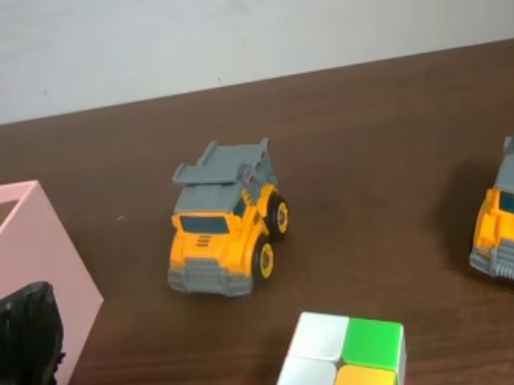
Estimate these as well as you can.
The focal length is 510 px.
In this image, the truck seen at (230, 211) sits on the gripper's left.
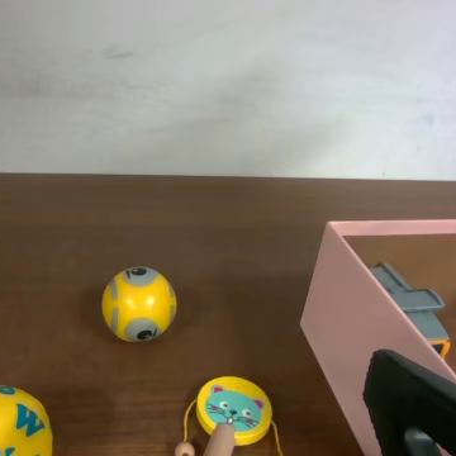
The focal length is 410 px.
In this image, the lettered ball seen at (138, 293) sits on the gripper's left.
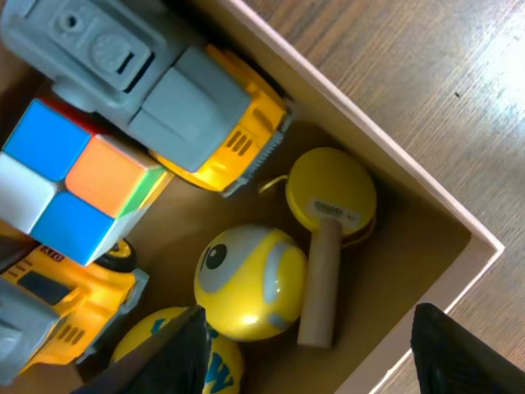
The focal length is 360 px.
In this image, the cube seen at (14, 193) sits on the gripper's left.
